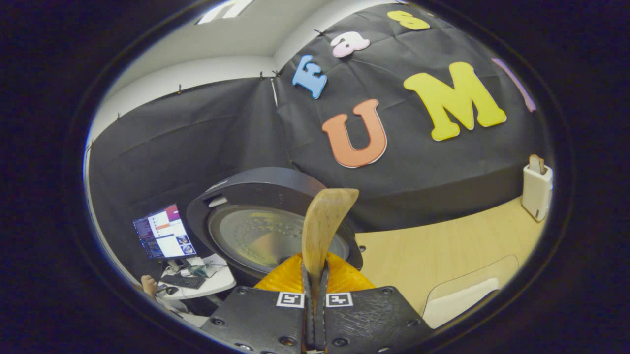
Estimate the camera's range to the table located at [432, 250]. Answer in a sentence.
It's 36.4 cm away.
Estimate the camera's range to the spot at [405, 224]. Answer in a sentence.
It's 64.5 cm away.
Estimate the camera's range to the spot at [241, 126]. Answer in a sentence.
It's 83.5 cm away.
Estimate the camera's range to the spot at [362, 145]. Answer in a sentence.
It's 66.0 cm away.
Estimate the camera's range to the spot at [202, 156]. Answer in a sentence.
It's 82.1 cm away.
Estimate the camera's range to the spot at [428, 92]. Answer in a sentence.
It's 36.5 cm away.
